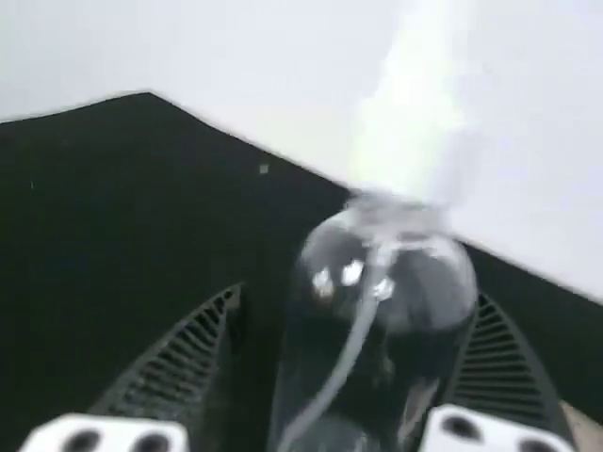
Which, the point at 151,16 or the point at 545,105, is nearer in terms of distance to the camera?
the point at 545,105

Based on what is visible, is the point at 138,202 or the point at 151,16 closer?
the point at 138,202

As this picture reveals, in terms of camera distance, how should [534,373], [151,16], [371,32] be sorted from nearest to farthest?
[534,373] < [371,32] < [151,16]

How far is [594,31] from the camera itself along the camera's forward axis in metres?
0.217

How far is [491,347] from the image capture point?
0.321 feet

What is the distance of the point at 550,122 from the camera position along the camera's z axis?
0.796 feet

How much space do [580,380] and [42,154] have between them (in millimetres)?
333

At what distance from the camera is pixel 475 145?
0.270 m

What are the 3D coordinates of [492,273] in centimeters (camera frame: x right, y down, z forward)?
(10.9, 2.9, 23.9)

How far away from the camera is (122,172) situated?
28.5 cm

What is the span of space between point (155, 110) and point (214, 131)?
5.9cm

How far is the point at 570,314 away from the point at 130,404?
22.0 centimetres

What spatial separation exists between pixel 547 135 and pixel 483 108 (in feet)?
0.127

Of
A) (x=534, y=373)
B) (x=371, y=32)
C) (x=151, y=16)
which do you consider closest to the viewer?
(x=534, y=373)

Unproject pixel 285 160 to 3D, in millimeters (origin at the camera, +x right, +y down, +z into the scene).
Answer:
(-8, -47, 327)

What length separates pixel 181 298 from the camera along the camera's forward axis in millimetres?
197

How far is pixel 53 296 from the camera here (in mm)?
198

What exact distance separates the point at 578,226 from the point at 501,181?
0.049m

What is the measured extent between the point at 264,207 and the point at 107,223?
0.092 metres

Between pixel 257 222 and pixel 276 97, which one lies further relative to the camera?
pixel 276 97

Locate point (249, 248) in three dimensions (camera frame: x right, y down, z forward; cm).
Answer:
(-2.6, 1.5, 24.0)

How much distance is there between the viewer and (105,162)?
0.293 meters

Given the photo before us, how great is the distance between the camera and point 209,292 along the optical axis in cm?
20.2
